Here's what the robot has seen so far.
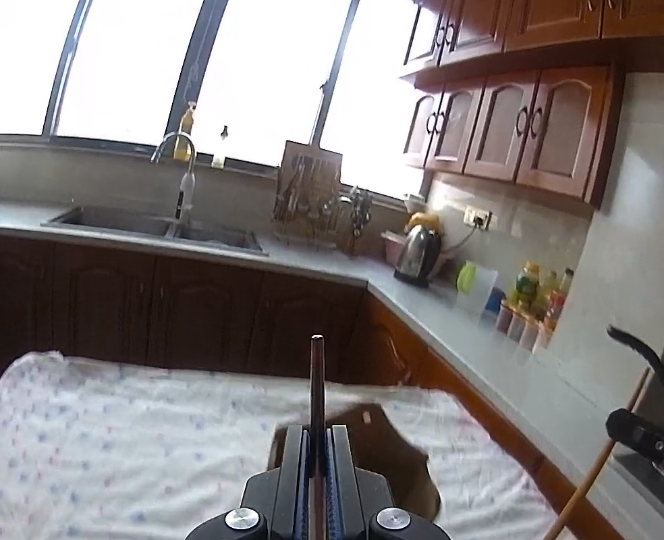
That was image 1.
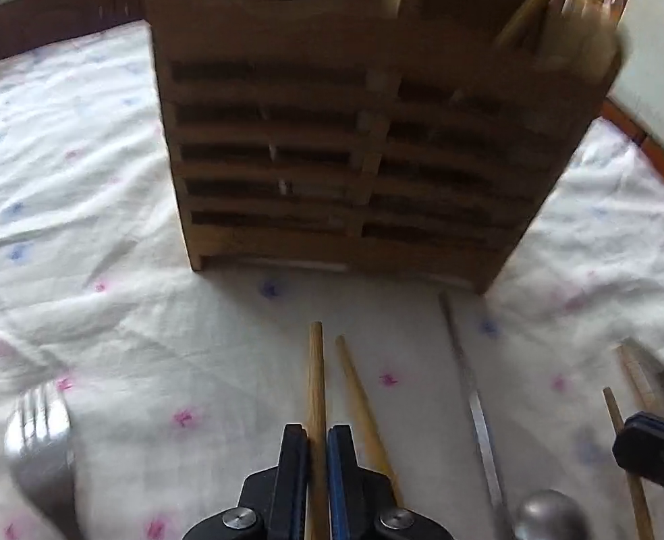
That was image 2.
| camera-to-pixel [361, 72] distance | 0.11 m |
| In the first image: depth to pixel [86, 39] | 1.54 m |
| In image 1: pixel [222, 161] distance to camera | 1.79 m |
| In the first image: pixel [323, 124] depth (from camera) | 2.01 m |
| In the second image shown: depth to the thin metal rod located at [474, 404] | 0.15 m |
